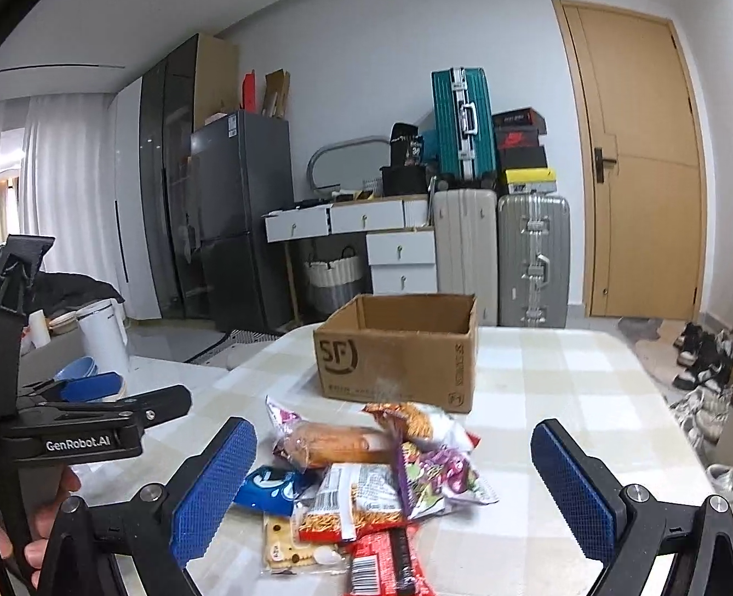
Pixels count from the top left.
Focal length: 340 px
As far as I can tell, the spot at pixel <309, 459> is 0.9 ft from the camera.
The spot at pixel <423, 561> is at a depth of 0.7 ft.
The direct distance between the spot at pixel <423, 561> and the spot at pixel <498, 239> works out to 5.3 ft.
Measured point to point, the spot at pixel <488, 258> and the spot at pixel <560, 66> are 5.1 ft apart.
The camera sees the spot at pixel <408, 287> at a depth of 6.2 ft.
The distance of the spot at pixel <408, 287> from the spot at pixel <206, 91> is about 7.4 ft.
